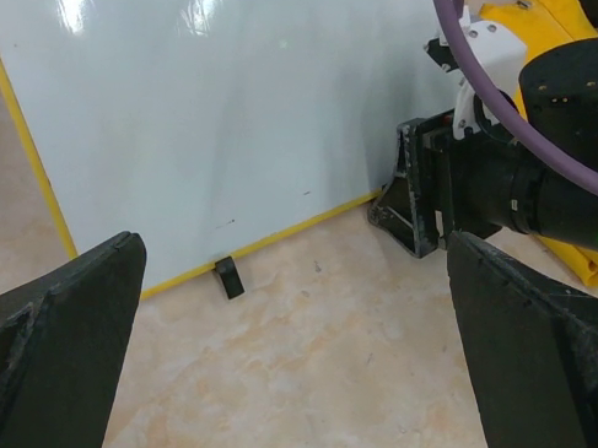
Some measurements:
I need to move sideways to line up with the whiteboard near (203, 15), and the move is 5.7 cm left.
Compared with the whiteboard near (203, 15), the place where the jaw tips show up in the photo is lower.
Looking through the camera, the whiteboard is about 33.3 cm away.
